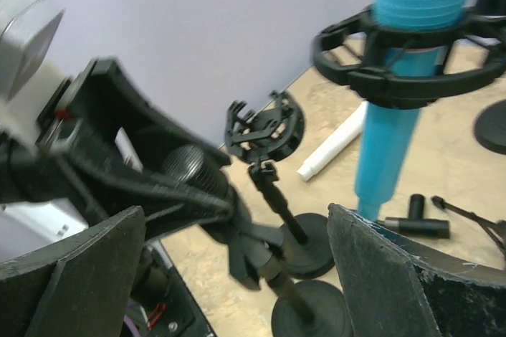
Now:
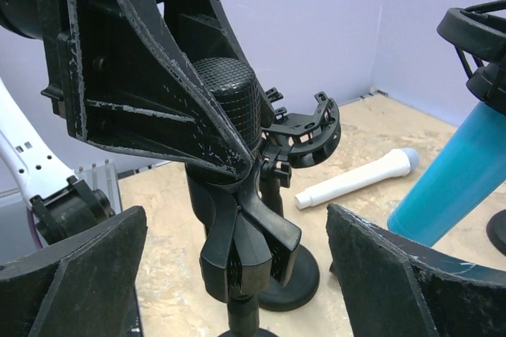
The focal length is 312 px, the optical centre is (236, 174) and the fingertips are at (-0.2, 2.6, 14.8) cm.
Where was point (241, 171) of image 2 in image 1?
[227, 214]
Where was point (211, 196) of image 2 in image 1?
[219, 233]
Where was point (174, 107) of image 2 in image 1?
[169, 204]
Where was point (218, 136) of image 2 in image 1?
[202, 207]
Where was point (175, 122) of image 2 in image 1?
[174, 212]
